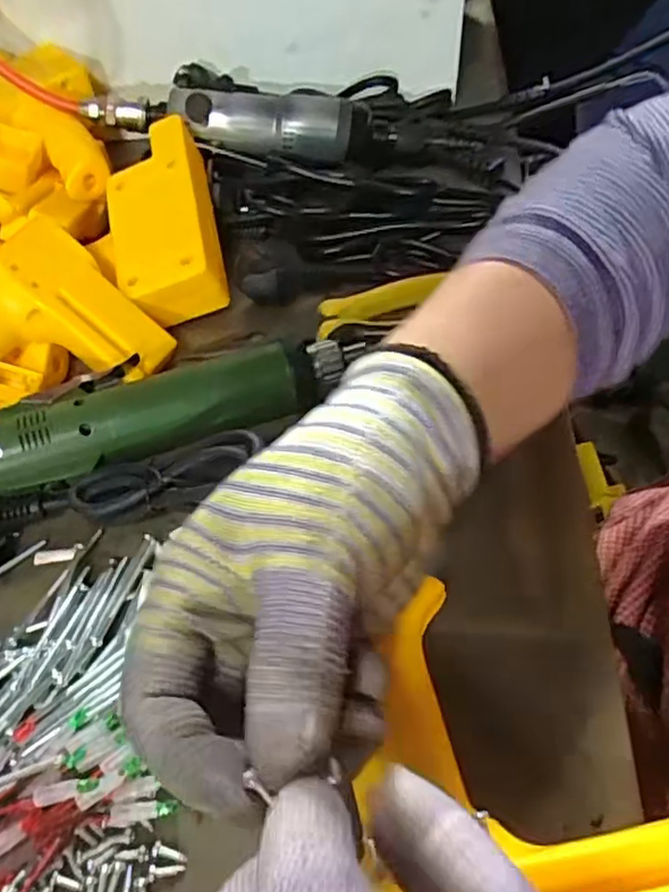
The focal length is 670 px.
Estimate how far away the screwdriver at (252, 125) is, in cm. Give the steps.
Edges: (83, 108), (384, 138)
True span across the view ≈ 21.3 cm
Span in the image = sqrt((384 - 83)^2 + (138 - 108)^2) = 302 px
Depth = focal length * true span / span in the image = 670 * 21.3 / 302 = 47.3 cm
